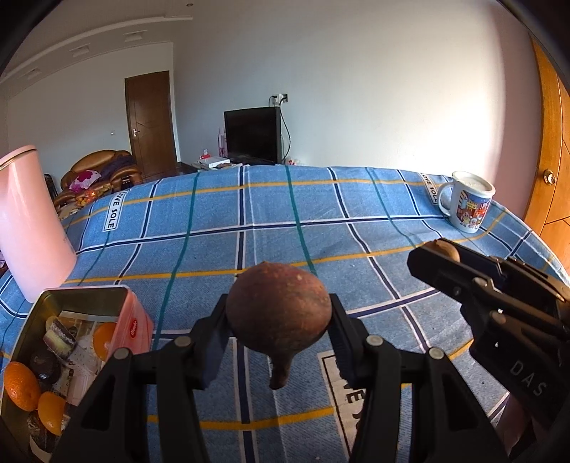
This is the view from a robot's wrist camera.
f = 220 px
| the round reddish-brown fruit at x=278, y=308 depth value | 3.3 in. |
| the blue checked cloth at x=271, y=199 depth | 12.8 in. |
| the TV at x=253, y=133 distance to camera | 62.7 in. |
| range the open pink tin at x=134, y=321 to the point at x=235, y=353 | 3.4 in. |
